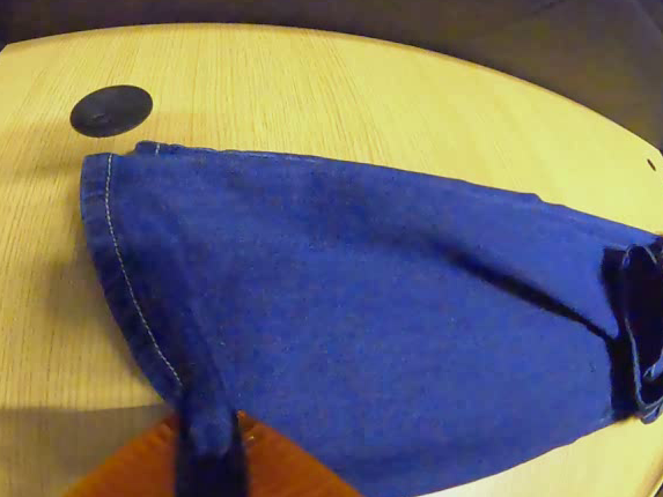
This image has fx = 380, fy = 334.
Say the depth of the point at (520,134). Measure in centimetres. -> Roughly 29.3 centimetres from the viewpoint.
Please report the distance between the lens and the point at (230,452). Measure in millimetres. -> Estimated at 99 millimetres.
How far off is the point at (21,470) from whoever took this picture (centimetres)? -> Depth: 8.7 centimetres.
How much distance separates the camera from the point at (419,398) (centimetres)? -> Roughly 15.2 centimetres from the viewpoint.
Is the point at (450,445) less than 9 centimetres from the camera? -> No
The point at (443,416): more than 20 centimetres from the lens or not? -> No
